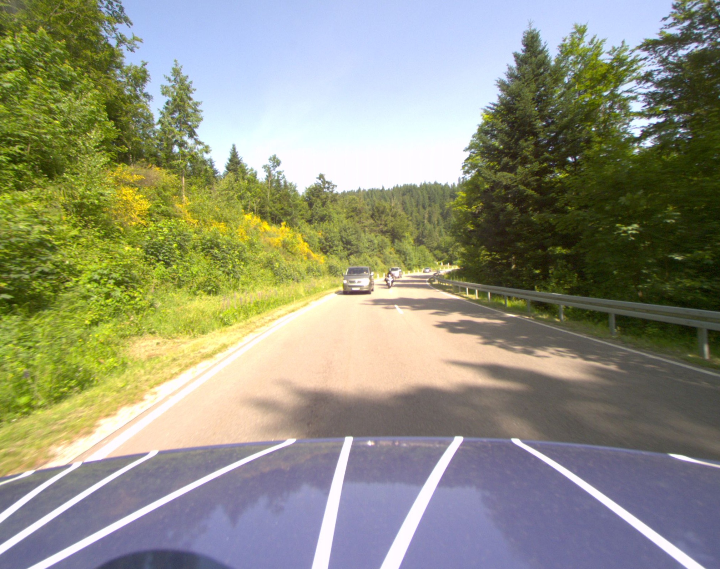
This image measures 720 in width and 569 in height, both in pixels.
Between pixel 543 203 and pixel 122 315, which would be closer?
pixel 122 315

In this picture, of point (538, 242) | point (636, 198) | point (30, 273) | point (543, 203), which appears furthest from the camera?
point (543, 203)

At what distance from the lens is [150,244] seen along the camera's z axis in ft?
40.4

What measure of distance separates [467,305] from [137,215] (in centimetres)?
1414

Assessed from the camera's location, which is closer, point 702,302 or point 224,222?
point 702,302

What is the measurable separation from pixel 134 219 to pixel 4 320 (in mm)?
6450

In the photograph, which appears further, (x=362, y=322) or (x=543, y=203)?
(x=543, y=203)

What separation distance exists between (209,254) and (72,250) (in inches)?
320

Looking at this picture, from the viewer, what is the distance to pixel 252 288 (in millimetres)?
18863

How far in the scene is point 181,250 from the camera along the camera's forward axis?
46.2 ft

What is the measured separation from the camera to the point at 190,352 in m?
7.77

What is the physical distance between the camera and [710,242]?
9223 millimetres

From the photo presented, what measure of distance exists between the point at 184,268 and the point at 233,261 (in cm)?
754

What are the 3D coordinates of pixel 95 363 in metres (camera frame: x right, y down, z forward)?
(-5.40, 1.60, 6.45)

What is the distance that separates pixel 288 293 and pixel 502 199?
15.9 m

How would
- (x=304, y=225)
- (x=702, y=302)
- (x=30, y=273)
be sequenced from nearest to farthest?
(x=30, y=273)
(x=702, y=302)
(x=304, y=225)

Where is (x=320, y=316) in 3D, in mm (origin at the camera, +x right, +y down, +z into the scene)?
(-1553, 1204, 12139)

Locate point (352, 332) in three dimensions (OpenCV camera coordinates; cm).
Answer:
(-23, 132, 894)

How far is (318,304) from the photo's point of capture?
55.1 ft

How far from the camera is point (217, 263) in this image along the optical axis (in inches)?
666

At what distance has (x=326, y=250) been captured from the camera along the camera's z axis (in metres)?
61.4

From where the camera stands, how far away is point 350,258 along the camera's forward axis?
6421cm

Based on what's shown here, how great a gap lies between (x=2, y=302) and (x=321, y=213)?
7006 cm
